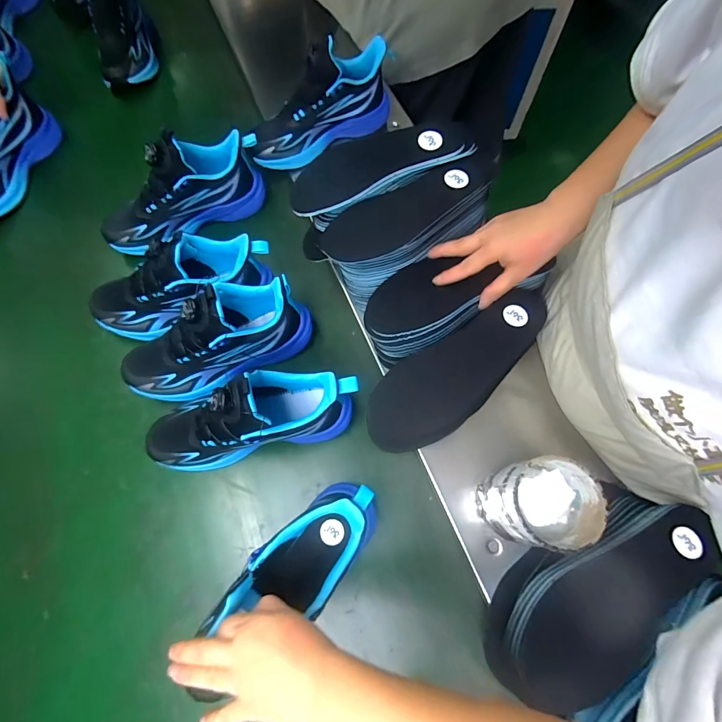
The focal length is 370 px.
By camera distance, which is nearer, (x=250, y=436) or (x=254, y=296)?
(x=250, y=436)

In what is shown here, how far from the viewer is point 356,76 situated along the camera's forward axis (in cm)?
58.2

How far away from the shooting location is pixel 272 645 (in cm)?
27.2

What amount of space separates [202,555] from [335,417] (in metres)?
0.24

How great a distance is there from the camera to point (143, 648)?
421mm

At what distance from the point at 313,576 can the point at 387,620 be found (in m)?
0.11

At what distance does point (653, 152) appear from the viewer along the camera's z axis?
0.23 m

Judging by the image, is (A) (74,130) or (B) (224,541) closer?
(B) (224,541)

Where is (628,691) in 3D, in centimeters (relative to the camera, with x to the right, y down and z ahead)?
(23.6, 29.1, 33.0)

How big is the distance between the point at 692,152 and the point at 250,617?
0.42 m

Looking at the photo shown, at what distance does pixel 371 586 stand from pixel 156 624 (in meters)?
0.25

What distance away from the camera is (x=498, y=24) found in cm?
65.2

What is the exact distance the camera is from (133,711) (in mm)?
406

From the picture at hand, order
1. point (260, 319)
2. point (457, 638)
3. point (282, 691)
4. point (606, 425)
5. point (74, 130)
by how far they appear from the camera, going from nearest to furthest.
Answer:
point (282, 691), point (606, 425), point (457, 638), point (260, 319), point (74, 130)

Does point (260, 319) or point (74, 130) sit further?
point (74, 130)

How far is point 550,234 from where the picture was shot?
366mm

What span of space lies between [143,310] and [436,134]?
44.1cm

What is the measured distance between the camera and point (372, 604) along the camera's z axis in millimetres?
448

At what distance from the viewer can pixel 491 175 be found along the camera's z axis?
0.44 metres

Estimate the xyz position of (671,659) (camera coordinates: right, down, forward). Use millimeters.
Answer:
(172, 166, 208)

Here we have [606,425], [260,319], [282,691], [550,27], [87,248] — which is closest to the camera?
[282,691]

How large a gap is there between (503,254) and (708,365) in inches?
8.69

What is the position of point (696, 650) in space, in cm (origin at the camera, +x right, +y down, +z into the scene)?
(18.1, 15.6, 20.2)
